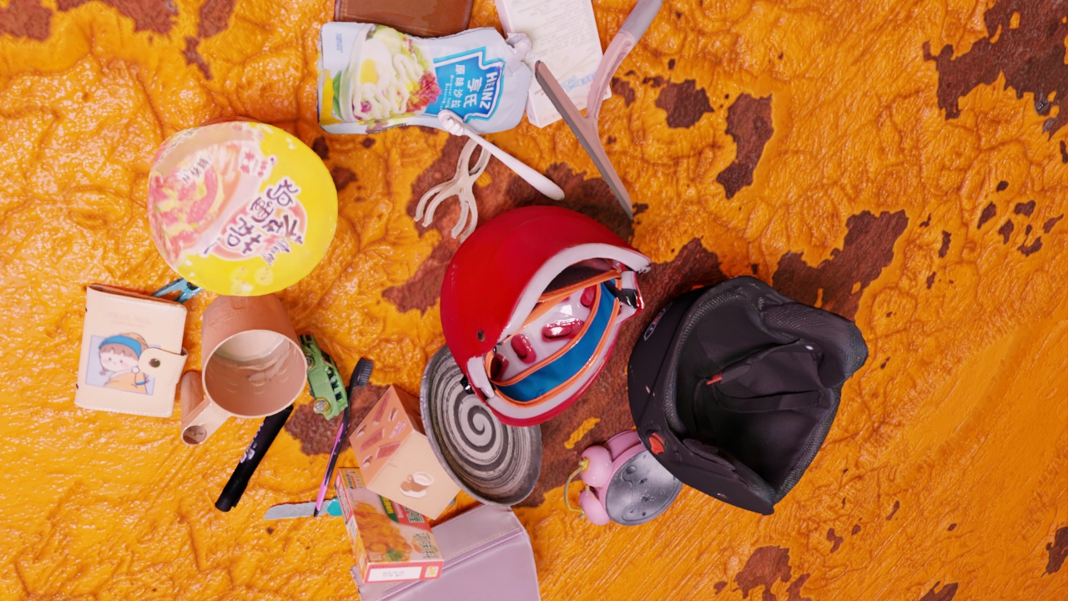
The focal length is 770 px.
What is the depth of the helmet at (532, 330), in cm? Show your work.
Edges: (598, 221), (478, 399)
Real size across the view ≈ 21.3 cm
Apparent size = √((598 - 478)² + (399 - 221)²) = 215 px
Distance = focal length · real size / apparent size = 770 · 21.3 / 215 = 76.3 cm
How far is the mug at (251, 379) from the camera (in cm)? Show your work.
Edges: (217, 296), (217, 429)
Real size across the view ≈ 11.8 cm
Apparent size = 429 - 296 = 133 px
Distance = focal length · real size / apparent size = 770 · 11.8 / 133 = 68.3 cm
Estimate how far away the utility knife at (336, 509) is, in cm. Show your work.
Edges: (267, 511), (456, 500)
Real size across the view ≈ 21.2 cm
Apparent size = √((456 - 267)² + (511 - 500)²) = 189 px
Distance = focal length · real size / apparent size = 770 · 21.2 / 189 = 86.4 cm
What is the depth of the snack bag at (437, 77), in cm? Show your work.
Edges: (319, 77), (532, 77)
Real size across the view ≈ 18.7 cm
Apparent size = 532 - 319 = 213 px
Distance = focal length · real size / apparent size = 770 · 18.7 / 213 = 67.6 cm
